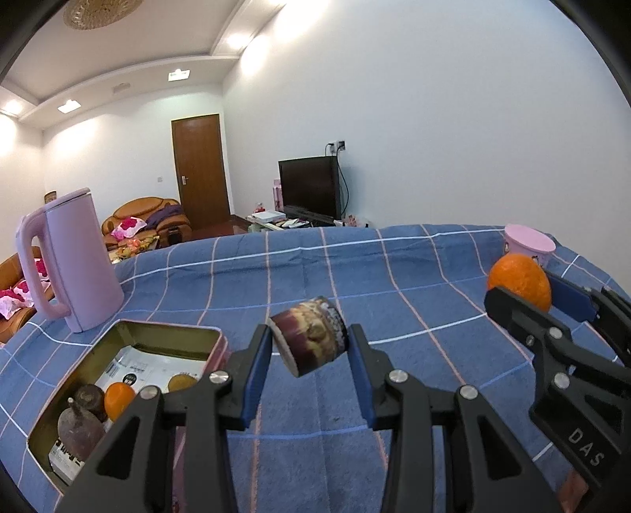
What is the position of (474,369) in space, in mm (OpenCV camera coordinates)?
(157, 94, 174)

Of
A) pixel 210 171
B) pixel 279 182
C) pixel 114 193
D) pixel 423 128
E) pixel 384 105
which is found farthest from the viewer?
pixel 210 171

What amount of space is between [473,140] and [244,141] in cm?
300.8

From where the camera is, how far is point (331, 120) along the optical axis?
1.514 meters

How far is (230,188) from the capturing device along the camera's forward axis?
13.305 ft

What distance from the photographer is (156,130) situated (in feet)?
9.673

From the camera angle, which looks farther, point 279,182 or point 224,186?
point 224,186

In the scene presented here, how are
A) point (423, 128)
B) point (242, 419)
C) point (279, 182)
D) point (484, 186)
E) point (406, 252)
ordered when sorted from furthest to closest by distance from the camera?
point (279, 182) > point (423, 128) > point (484, 186) > point (406, 252) > point (242, 419)

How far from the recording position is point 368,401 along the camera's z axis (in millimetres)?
72

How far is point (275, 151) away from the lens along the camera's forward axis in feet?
7.655

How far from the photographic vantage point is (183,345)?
0.214 metres

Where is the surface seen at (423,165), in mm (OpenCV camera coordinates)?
(595, -538, 1065)

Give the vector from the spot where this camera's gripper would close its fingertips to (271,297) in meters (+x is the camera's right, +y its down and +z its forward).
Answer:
(-0.050, 0.003, 0.192)

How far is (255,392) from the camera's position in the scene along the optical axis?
79mm

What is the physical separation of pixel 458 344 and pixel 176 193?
4331mm

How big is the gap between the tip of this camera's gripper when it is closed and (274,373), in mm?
101

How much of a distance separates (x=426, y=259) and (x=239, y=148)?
3599mm

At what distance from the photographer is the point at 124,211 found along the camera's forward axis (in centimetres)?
280.6

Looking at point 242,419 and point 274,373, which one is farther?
point 274,373

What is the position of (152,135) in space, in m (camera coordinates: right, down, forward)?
(-2.616, -2.235, 2.933)

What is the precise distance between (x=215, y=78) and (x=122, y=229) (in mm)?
2985

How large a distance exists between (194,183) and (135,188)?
42.20 inches

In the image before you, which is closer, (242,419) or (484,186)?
(242,419)

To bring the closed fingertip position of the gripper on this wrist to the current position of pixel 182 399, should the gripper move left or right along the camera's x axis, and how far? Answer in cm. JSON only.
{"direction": "left", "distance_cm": 4.4}

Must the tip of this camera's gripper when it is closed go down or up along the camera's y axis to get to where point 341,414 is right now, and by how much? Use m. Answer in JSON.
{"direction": "down", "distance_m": 0.077}

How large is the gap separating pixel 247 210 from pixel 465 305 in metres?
3.588

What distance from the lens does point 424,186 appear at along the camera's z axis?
1103mm
